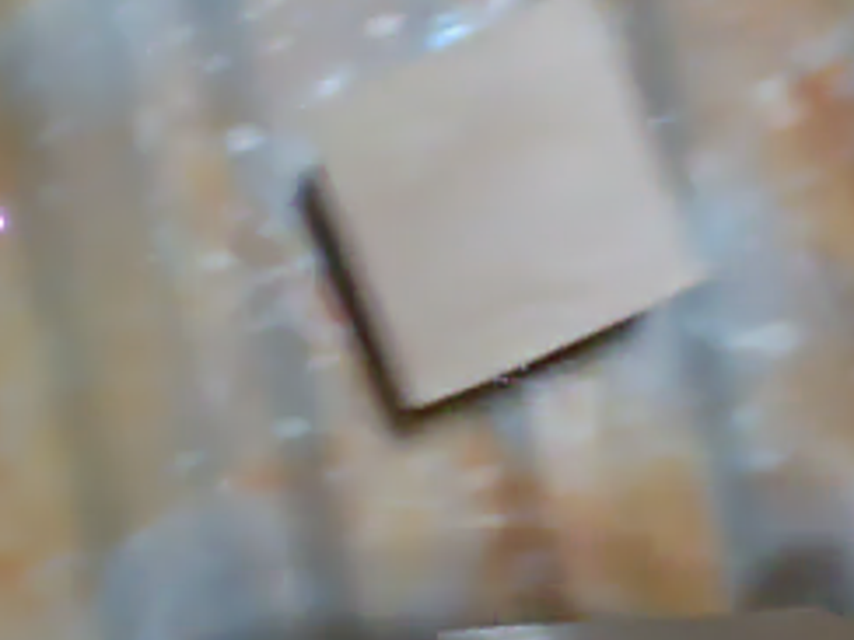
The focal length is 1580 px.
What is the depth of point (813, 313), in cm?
34.8
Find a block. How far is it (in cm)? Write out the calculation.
Location: (502, 208)
Opposite edges: (347, 262), (648, 136)
Apparent span = sqrt((648 - 347)**2 + (262 - 136)**2) = 326 px
Physical span ~ 5.8 cm
Depth = focal length * physical span / apparent span = 1580 * 5.8 / 326 = 28.1 cm
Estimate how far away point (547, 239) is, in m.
0.284
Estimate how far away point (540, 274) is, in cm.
28.4
